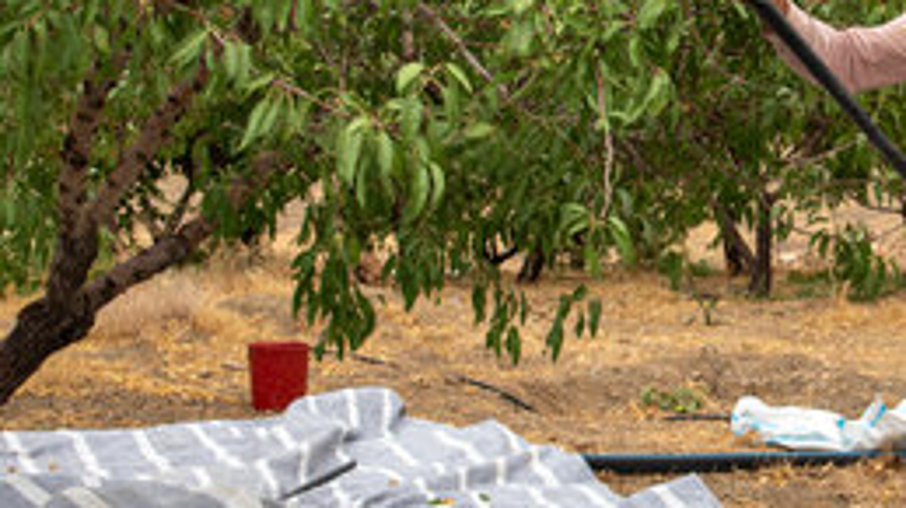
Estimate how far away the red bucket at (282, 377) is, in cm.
903.9
